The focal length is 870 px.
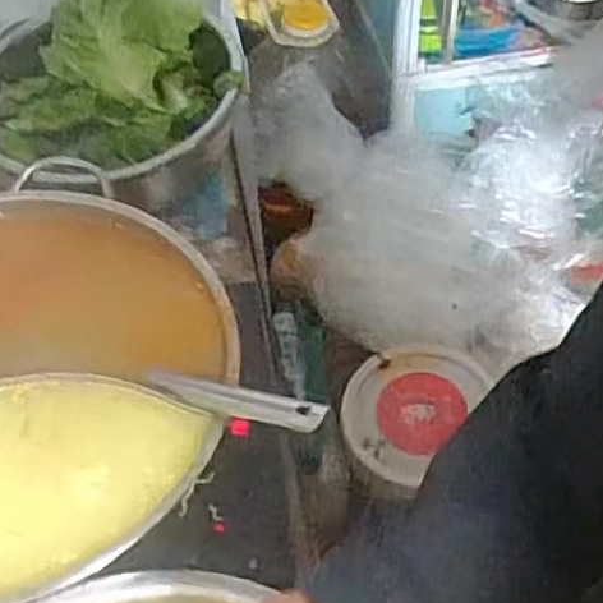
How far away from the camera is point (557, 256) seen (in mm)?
1445

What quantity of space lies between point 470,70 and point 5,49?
0.917m

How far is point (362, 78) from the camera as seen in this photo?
5.054 feet

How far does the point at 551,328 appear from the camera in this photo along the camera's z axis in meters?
1.407

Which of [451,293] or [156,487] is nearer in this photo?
[156,487]

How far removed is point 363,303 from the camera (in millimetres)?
1375

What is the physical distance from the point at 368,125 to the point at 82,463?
1045 mm

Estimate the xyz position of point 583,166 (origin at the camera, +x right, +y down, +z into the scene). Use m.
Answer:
(0.494, -0.236, 1.465)

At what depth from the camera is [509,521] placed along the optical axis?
0.416 m

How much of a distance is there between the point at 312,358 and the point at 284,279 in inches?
5.81

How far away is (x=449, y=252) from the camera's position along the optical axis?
4.695ft

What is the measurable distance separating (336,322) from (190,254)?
2.143 feet

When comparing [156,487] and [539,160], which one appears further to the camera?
[539,160]

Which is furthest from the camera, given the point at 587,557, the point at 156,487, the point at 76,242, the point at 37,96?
the point at 37,96

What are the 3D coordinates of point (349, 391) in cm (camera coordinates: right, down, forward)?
(7.6, 13.4, 131.7)

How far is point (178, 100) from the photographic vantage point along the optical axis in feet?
2.929

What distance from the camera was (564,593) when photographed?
0.397 m

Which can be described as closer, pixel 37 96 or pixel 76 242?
pixel 76 242

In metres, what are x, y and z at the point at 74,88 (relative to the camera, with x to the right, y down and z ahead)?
(-0.218, -0.209, 0.861)

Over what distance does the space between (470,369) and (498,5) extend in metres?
0.714

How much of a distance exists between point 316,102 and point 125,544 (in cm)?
105.0

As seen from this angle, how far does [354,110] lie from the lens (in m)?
1.540

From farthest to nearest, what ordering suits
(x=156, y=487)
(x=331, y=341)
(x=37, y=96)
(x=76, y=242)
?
(x=331, y=341) > (x=37, y=96) > (x=76, y=242) > (x=156, y=487)
